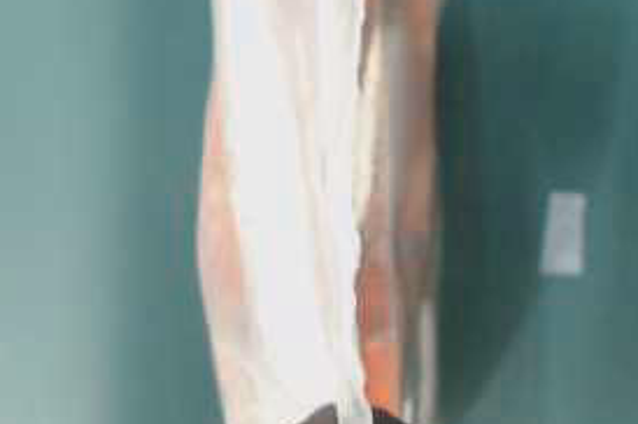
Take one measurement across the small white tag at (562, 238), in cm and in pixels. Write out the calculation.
Actual size ≈ 1.9 cm
Edges: (561, 278), (565, 192)
Size in pixels = √((565 − 561)² + (278 − 192)²) = 86 px
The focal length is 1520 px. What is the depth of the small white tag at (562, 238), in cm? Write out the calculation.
Depth = focal length × actual size ÷ size in pixels = 1520 × 1.9 ÷ 86 = 33.6 cm
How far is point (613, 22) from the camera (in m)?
0.32
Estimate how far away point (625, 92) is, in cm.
32.7
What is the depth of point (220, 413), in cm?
35.3
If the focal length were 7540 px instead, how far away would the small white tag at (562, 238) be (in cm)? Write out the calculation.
Depth = focal length × actual size ÷ size in pixels = 7540 × 1.9 ÷ 86 = 166.6 cm
